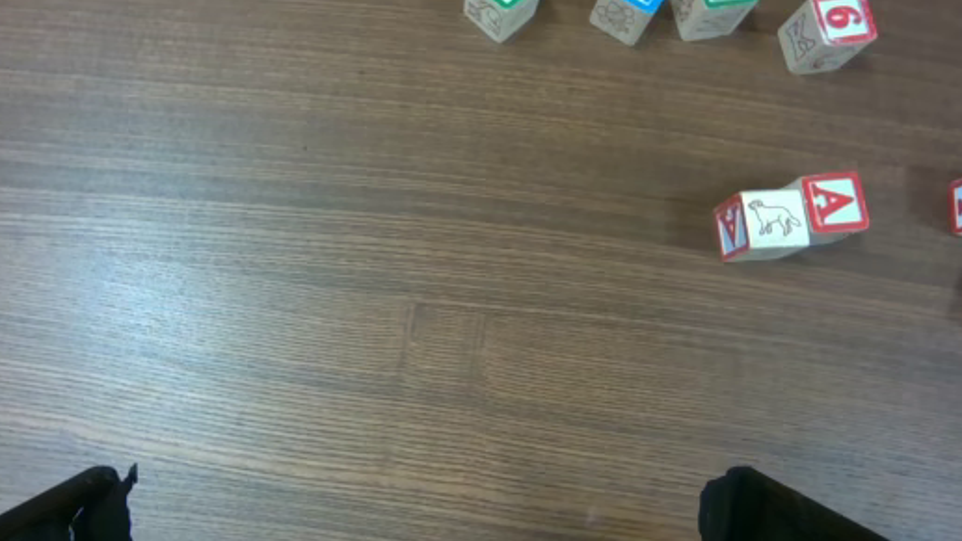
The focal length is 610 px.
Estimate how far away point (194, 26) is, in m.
0.345
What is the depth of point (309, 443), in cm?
29.8
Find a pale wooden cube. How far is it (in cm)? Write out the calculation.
Position in the image: (763, 231)
Edge pixels: (757, 192), (766, 258)
Size in the image = √((766 - 757)² + (258 - 192)²) = 67 px
True size ≈ 3.3 cm
Depth = focal length × true size / size in the image = 610 × 3.3 / 67 = 30.0 cm
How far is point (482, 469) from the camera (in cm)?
29.6
